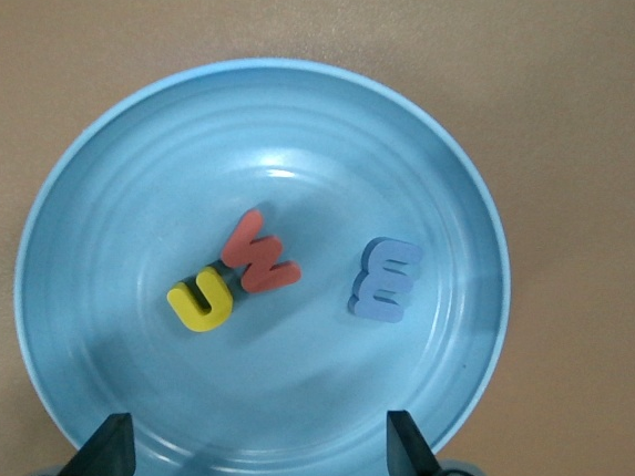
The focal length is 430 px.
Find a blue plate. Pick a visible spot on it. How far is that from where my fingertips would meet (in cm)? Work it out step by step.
Where the fingertips would meet: pixel (261, 417), depth ≈ 16.4 cm
Blue plate: pixel (99, 215), depth ≈ 17.0 cm
Forward = object depth - fingertip depth = 17.0 - 16.4 = 0.6 cm
Right of the fingertips ≈ -6.5 cm
Down from the fingertips ≈ -7.8 cm
Total distance = √(forward² + right² + down²) = √(0.6² + (-6.5)² + (-7.8)²) = 10.2 cm
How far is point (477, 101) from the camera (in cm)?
17.9
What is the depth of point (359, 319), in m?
0.195
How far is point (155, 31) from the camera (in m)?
0.164
